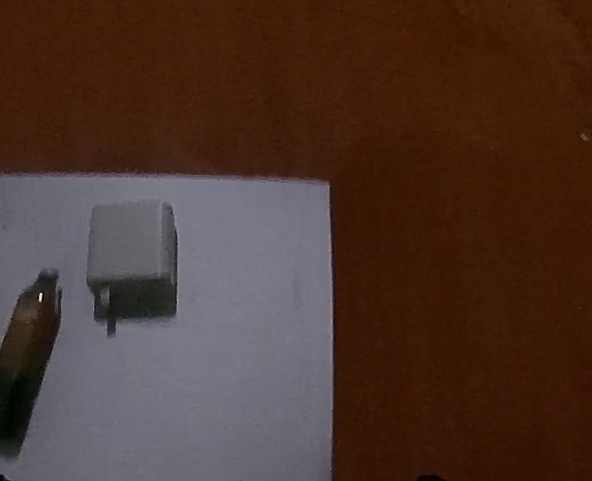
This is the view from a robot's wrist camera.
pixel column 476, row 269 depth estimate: 46.4 centimetres.
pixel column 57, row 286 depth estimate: 40.2 centimetres.
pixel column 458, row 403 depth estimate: 40.6 centimetres.
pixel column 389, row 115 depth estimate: 54.4 centimetres.
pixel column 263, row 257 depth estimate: 42.4 centimetres.
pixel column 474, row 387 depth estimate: 41.2 centimetres.
